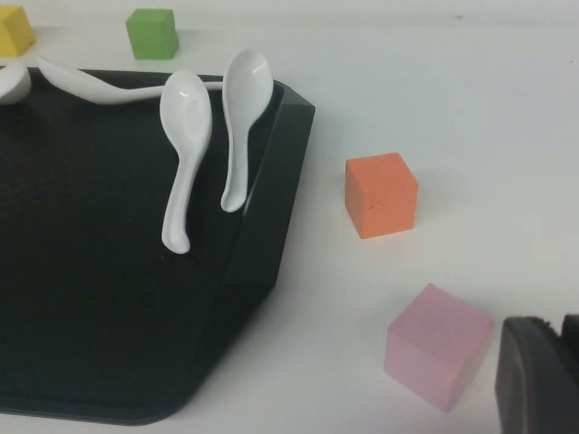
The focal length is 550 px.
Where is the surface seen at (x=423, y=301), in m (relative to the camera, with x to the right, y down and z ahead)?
(0.061, 0.039, 0.246)

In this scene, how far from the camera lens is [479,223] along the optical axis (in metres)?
0.318

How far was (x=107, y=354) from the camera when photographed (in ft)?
0.858

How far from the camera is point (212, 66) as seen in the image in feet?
1.527

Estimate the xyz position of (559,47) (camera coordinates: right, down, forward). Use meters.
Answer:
(0.235, -0.147, 0.467)

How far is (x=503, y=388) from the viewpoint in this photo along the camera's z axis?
114 millimetres

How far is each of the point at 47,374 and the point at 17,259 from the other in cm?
8.0

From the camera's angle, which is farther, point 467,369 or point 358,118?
point 358,118

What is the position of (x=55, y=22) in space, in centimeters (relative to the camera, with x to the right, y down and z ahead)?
(-22.1, -18.4, 53.5)

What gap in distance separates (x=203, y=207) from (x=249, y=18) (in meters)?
0.274

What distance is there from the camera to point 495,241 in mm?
307

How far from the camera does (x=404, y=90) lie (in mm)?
429

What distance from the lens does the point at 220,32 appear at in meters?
0.510

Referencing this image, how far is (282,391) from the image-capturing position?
0.816 feet

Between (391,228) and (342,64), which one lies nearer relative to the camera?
(391,228)

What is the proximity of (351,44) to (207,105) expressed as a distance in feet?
0.625

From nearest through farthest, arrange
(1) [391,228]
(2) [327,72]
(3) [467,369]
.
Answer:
(3) [467,369]
(1) [391,228]
(2) [327,72]

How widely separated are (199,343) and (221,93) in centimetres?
20.3

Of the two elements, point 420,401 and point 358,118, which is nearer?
point 420,401

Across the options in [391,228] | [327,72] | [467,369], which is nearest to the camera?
[467,369]

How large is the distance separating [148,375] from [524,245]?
21.1 cm

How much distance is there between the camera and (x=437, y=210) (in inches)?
12.88

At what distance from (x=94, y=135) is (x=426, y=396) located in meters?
0.273
